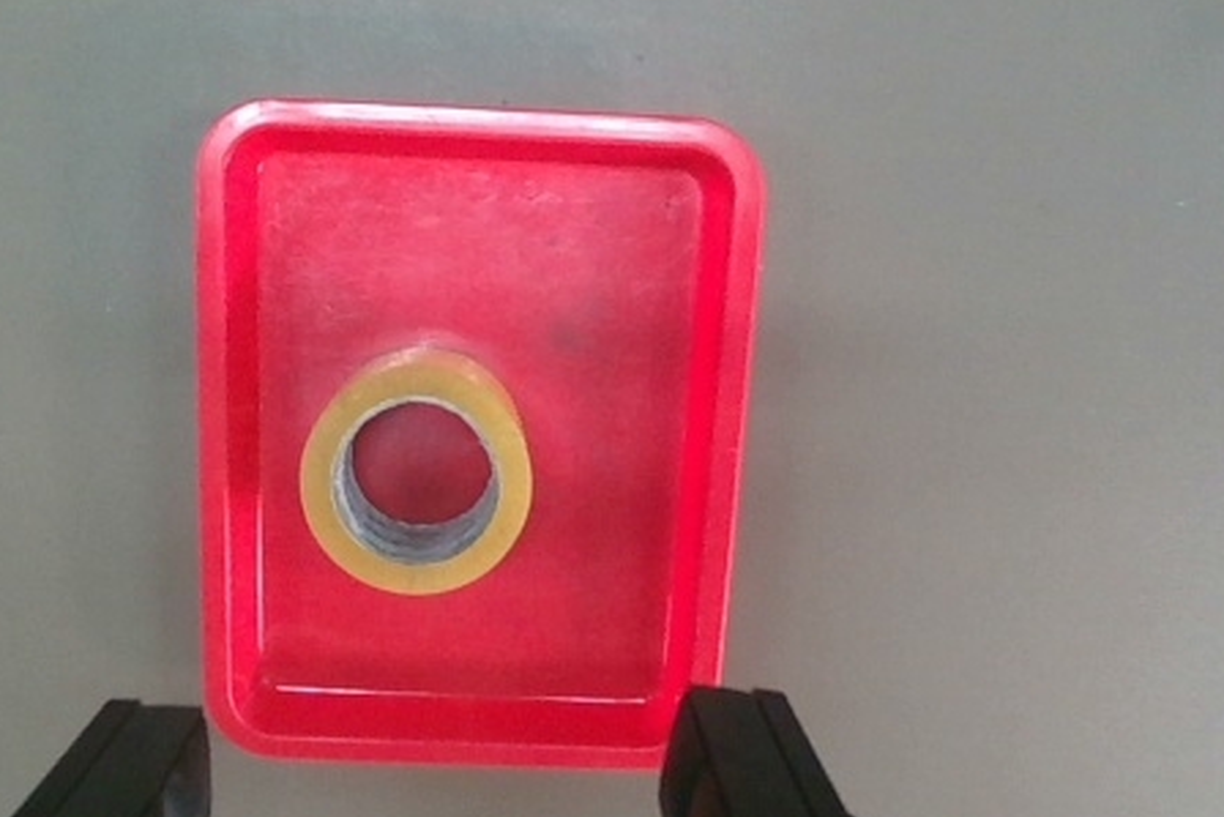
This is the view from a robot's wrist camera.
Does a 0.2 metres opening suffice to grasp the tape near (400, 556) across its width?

yes

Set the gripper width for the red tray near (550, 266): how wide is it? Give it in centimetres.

roughly 26.3 centimetres

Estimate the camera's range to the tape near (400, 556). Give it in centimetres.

roughly 51.5 centimetres

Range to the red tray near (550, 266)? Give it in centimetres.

roughly 52.8 centimetres

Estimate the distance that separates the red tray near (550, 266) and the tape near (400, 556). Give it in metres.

roughly 0.161 metres

